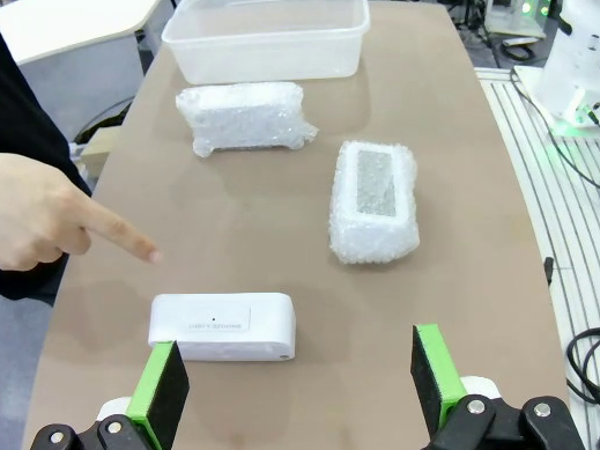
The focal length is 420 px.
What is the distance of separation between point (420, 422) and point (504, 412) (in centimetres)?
31.3

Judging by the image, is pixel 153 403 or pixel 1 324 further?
pixel 1 324

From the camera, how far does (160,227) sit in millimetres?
518

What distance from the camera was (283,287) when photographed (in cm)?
45.9

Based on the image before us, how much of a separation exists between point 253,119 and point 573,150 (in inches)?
25.63

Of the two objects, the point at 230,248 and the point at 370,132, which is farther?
the point at 370,132

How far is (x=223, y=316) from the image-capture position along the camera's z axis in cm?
36.6

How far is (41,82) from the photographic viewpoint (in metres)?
2.448

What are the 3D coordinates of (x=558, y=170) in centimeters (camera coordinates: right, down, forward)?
(50.0, -10.5, 70.2)

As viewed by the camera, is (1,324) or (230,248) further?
(1,324)

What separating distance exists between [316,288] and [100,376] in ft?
0.860

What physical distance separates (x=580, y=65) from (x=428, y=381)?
829 millimetres

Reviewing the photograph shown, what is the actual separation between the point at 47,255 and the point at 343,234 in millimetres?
275

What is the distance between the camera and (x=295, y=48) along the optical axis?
0.609m

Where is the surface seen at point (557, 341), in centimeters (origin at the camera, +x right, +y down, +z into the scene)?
(28.6, 12.9, 39.2)

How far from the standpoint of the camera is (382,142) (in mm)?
577

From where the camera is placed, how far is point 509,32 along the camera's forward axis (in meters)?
2.286

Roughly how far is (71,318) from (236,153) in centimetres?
31.4

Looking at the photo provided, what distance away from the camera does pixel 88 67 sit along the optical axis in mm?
2455

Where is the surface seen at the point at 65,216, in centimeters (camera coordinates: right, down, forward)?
(-18.0, -0.6, 28.8)

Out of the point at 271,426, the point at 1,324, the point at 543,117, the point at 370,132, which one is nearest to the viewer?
the point at 271,426

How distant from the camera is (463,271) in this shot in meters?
0.454

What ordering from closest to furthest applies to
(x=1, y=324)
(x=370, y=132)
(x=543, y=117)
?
(x=370, y=132) → (x=543, y=117) → (x=1, y=324)
